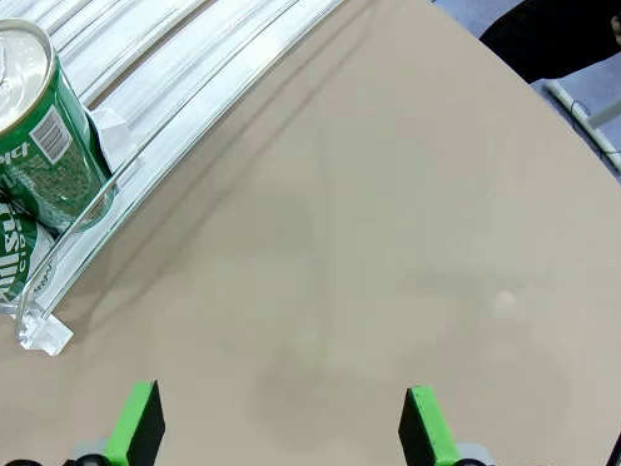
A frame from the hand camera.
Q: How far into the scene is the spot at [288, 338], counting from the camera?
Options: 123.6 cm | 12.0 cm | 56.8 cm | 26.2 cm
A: 26.2 cm
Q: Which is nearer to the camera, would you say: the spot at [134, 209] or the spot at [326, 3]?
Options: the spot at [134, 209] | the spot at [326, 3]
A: the spot at [134, 209]
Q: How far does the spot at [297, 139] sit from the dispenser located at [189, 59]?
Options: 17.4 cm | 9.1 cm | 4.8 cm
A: 9.1 cm
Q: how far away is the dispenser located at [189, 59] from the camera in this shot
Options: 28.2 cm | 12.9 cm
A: 28.2 cm
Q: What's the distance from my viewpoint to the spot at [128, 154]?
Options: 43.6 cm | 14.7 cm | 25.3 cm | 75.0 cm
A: 25.3 cm
